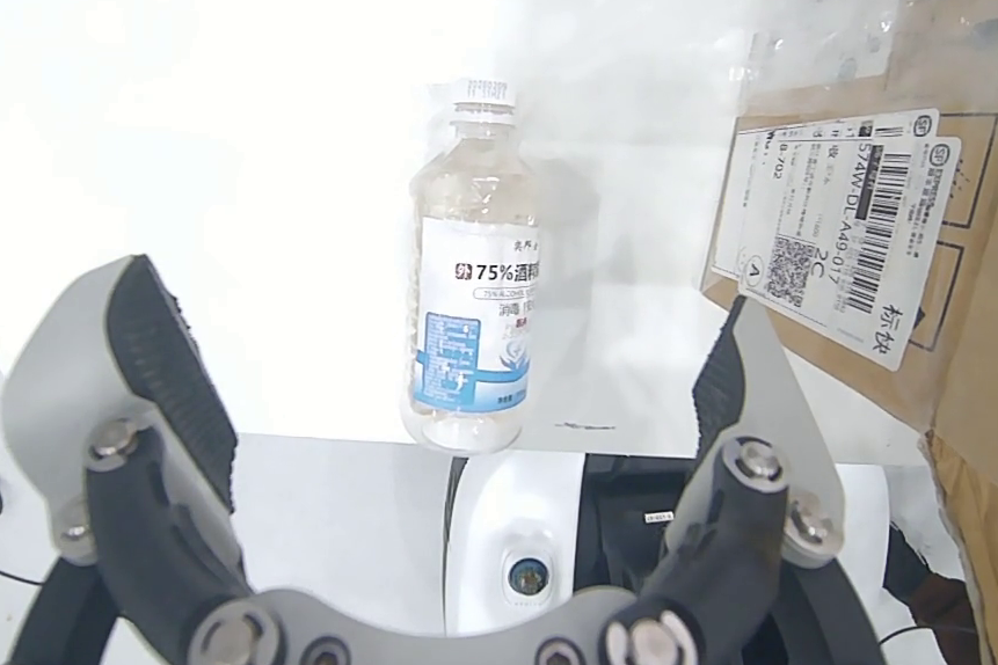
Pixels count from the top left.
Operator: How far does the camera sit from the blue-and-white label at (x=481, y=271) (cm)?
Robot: roughly 24.6 cm
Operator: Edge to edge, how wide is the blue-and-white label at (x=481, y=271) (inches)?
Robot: roughly 2.0 in
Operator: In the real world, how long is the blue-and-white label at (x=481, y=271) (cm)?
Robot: roughly 8.8 cm
